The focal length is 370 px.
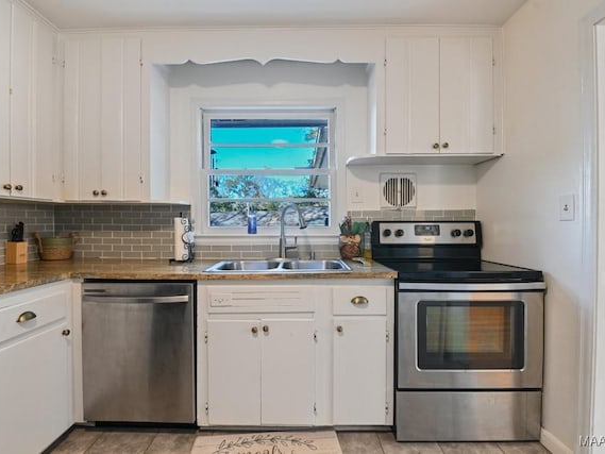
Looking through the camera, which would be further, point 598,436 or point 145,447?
point 145,447

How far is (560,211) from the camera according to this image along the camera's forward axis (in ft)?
5.60

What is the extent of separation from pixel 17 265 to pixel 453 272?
8.27 ft

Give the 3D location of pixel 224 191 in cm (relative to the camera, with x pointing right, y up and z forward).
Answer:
(-57, 26, 268)

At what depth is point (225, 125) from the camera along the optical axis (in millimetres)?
2687

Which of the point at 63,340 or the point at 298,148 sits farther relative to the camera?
the point at 298,148

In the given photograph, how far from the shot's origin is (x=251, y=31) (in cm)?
224

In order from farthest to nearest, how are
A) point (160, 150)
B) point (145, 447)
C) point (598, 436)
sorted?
1. point (160, 150)
2. point (145, 447)
3. point (598, 436)

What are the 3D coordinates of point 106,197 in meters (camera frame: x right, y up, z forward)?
(-1.21, 0.18, 2.28)

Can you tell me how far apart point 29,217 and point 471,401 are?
2.89m

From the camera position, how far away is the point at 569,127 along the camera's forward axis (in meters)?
1.66

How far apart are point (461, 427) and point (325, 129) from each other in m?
2.03

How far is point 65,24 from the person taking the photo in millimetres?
2232

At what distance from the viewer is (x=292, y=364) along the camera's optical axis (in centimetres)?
192

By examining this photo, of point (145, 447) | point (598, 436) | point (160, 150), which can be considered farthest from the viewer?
point (160, 150)

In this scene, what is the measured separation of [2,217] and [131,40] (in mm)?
1331

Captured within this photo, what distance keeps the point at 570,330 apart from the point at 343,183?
1540 mm

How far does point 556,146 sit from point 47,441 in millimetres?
2809

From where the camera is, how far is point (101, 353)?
1.93 meters

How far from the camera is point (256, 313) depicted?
192cm

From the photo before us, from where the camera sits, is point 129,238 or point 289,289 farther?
point 129,238

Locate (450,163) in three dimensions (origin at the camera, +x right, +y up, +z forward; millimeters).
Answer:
(1028, 444, 2531)

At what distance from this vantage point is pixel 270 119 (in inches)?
104
